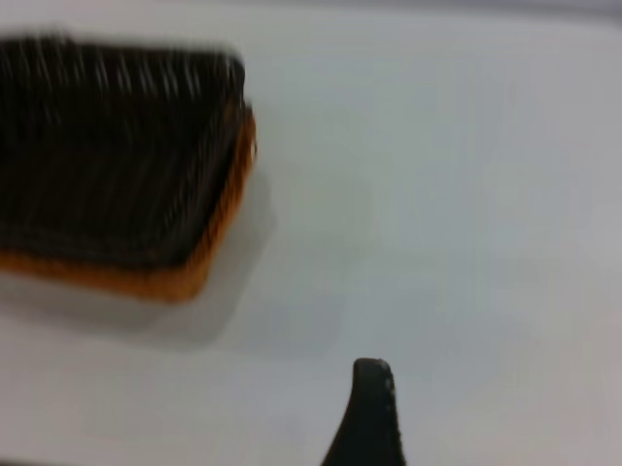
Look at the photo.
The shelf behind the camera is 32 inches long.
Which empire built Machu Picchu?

The Inca Empire

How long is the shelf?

32 inches

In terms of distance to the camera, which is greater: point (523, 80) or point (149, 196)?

point (523, 80)

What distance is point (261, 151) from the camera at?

23.5 in

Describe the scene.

A blurry view shows a pale, nearly empty tabletop. At the upper left is a dark, basket-like object with an orange-brown lower edge, partly cut off by the frame. A black, pointed piece, likely part of the gripper, rises from the bottom edge.

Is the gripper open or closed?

It's unclear, as only one dark tip is visible.

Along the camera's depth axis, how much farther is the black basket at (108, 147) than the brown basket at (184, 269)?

4.8 in

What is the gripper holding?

Nothing that can be seen

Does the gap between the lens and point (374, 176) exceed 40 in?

no

